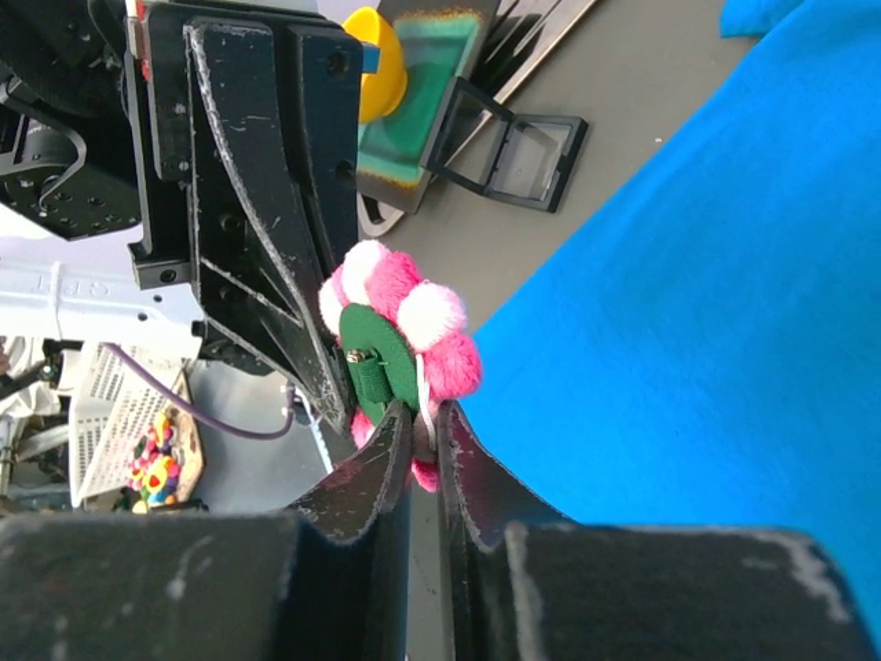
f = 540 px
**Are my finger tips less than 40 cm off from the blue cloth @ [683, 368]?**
Yes

